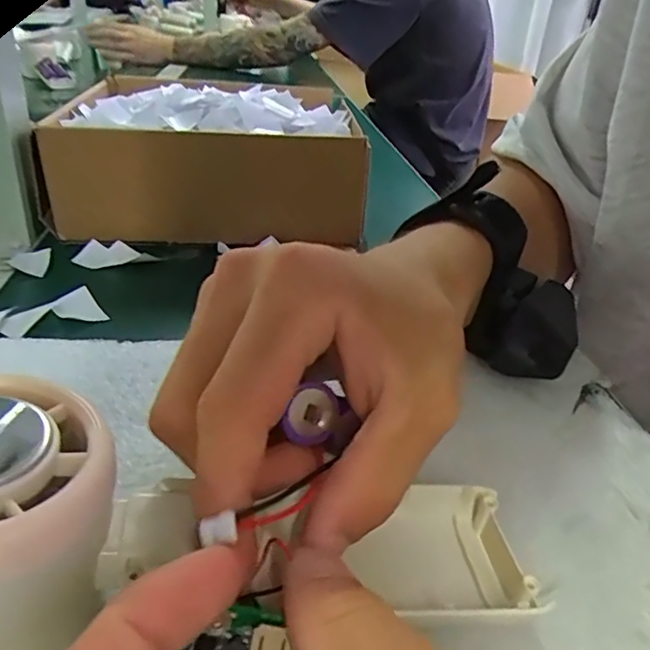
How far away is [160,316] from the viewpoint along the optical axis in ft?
1.010

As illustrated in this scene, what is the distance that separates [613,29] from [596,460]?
18.4 centimetres

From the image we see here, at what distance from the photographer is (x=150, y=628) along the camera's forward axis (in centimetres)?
10.0

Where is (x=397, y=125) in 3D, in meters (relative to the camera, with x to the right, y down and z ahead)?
(0.146, -0.401, 1.169)

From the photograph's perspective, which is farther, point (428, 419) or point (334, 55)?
point (334, 55)

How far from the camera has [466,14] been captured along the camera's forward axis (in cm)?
118.7

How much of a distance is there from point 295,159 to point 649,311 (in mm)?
214

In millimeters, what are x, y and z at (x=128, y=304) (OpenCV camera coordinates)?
(-108, -11, 320)

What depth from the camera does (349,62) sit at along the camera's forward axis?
3.829 feet

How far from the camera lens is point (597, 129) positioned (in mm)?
278

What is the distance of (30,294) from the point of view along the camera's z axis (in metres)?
0.314

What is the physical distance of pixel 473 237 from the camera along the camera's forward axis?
0.243 m

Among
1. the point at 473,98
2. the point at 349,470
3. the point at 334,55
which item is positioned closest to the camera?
the point at 349,470

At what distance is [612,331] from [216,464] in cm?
23.4

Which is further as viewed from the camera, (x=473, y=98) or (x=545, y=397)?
(x=473, y=98)

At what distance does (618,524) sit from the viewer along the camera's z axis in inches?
7.43

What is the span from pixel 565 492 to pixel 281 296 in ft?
0.421

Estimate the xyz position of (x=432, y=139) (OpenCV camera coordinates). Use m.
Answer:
(0.228, -0.393, 1.237)

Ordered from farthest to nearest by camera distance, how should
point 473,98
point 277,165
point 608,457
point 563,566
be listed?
point 473,98 > point 277,165 > point 608,457 > point 563,566

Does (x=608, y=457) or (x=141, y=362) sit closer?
(x=608, y=457)

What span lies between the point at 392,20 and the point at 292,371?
4.136 feet

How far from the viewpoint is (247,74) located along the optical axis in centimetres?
123.3

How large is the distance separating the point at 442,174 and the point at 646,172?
42.68 inches
